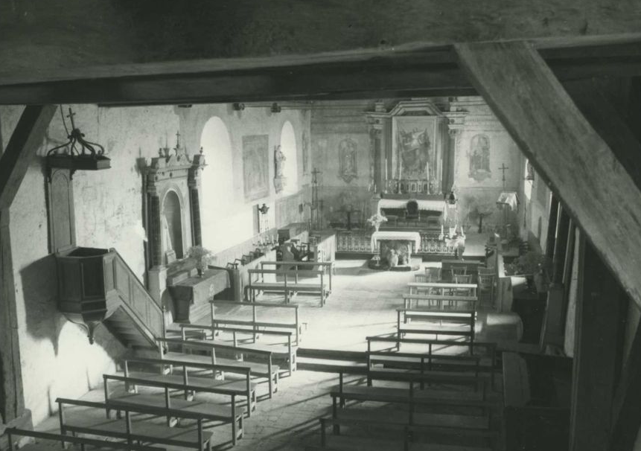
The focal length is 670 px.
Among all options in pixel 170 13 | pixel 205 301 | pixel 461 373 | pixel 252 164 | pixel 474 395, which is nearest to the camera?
pixel 170 13

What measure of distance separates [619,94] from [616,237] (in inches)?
130

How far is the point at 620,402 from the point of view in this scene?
202 inches

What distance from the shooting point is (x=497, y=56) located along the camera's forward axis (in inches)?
88.1

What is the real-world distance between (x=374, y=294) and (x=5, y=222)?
31.4 ft

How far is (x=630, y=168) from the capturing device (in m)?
3.55

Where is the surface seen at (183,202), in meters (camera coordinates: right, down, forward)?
(-2.80, -0.46, 13.59)

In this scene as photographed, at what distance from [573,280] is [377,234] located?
34.0ft

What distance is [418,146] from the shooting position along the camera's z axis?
23264mm

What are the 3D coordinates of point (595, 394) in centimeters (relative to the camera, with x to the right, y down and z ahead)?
(221, 135, 538)

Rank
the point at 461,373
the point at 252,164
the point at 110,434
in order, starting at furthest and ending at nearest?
1. the point at 252,164
2. the point at 461,373
3. the point at 110,434

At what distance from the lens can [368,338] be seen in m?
10.5

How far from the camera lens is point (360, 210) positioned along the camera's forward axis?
24100 mm

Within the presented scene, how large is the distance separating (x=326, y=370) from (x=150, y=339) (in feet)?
9.74

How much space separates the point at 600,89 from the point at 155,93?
3261mm

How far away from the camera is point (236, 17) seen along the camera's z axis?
8.27ft

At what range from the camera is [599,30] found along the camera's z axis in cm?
222

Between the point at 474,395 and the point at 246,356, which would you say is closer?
the point at 474,395

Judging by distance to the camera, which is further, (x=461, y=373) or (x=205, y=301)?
(x=205, y=301)

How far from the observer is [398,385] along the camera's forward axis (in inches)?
415

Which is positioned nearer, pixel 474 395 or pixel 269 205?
pixel 474 395

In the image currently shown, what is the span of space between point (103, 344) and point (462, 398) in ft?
19.5

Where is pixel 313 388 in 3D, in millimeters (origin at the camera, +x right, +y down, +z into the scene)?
(-117, 2551, 10380)
